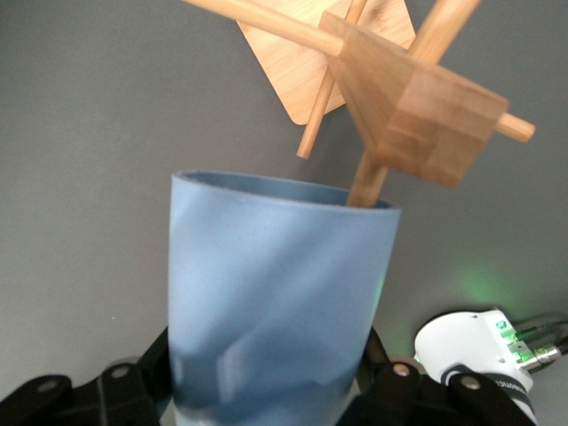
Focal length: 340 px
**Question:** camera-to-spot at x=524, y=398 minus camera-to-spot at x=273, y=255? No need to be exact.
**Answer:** approx. 39 cm

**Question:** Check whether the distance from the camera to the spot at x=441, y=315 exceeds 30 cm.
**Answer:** yes

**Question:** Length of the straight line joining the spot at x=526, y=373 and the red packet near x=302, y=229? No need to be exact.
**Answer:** not in view

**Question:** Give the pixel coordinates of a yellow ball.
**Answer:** no yellow ball in view

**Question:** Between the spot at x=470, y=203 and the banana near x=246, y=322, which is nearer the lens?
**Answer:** not in view

